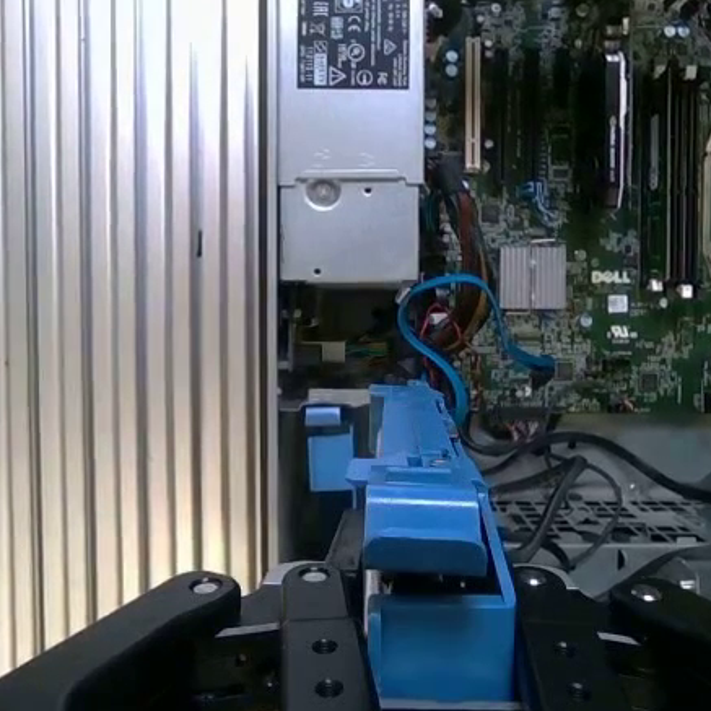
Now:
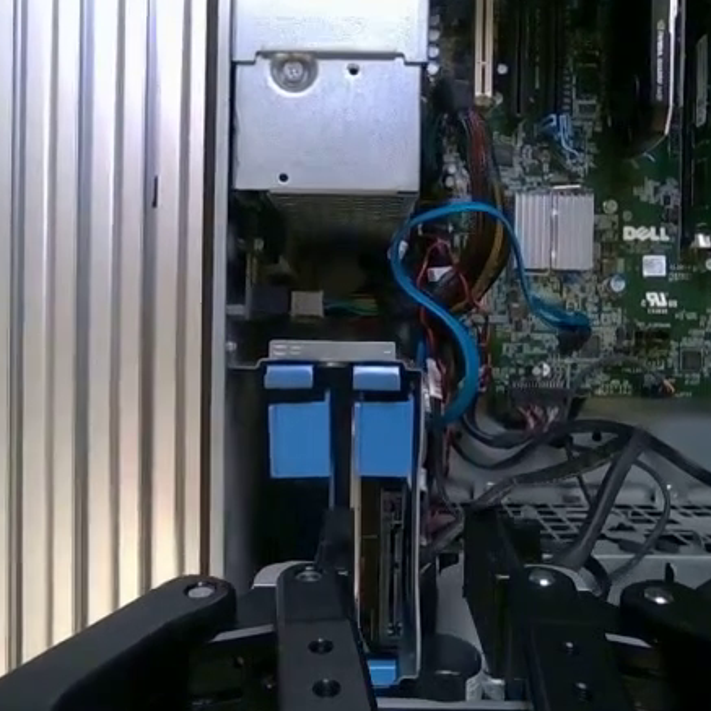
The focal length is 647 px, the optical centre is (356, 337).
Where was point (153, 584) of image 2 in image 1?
[205, 570]
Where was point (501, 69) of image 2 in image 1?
[488, 143]
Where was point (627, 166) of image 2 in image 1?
[594, 221]
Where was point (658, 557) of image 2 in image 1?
[612, 545]
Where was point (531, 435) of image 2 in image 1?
[515, 445]
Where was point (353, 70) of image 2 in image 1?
[368, 190]
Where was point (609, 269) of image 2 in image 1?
[579, 307]
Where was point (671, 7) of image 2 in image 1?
[621, 106]
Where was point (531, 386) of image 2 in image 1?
[515, 405]
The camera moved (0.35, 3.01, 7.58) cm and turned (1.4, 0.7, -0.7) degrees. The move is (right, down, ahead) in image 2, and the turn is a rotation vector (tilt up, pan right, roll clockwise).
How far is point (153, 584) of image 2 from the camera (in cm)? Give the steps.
Match in image 1: (205, 570)
Lens distortion: small
Corrected for the turn = (205, 570) rotated by (-1.4, -0.7, 0.7) degrees = (192, 587)
Shift in x = 192 - 153 = 39 px
Pixels from centre = 192 - 356 = -164 px
Depth = (focal length × move right - pixels from centre × move ahead) / shift = (647 × 0.35 - (-164) × 7.58) / 39 = (226.45 - (-1243.12)) / 39 = 1469.57 / 39 = 37.7 cm
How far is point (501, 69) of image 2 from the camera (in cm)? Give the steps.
Match in image 1: (488, 143)
Lens distortion: small
Corrected for the turn = (488, 143) rotated by (-1.4, -0.7, 0.7) degrees = (481, 162)
Shift in y = 162 - 69 = 93 px
Pixels from centre = 162 - 337 = -175 px
Depth = (focal length × move down - pixels from centre × move ahead) / shift = (647 × 3.01 - (-175) × 7.58) / 93 = (1947.47 - (-1326.5)) / 93 = 3273.97 / 93 = 35.2 cm
